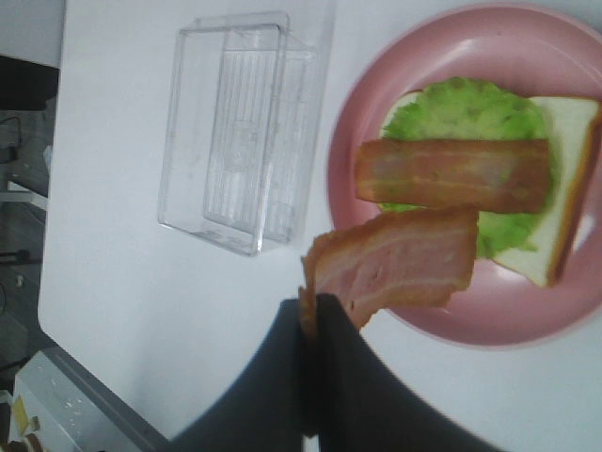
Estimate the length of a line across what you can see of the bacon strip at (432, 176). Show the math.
Actual size ≈ 12.4 cm
Opposite edges: (355, 176), (548, 176)
Size in pixels = 548 - 355 = 193 px
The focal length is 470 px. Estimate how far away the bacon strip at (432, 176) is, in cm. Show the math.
Distance from the camera = focal length * actual size / size in pixels = 470 * 12.4 / 193 = 30.2 cm
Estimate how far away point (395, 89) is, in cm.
34.2
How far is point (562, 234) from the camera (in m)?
0.268
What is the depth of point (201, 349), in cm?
49.2
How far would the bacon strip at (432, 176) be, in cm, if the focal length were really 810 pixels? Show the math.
Distance from the camera = focal length * actual size / size in pixels = 810 * 12.4 / 193 = 52.0 cm
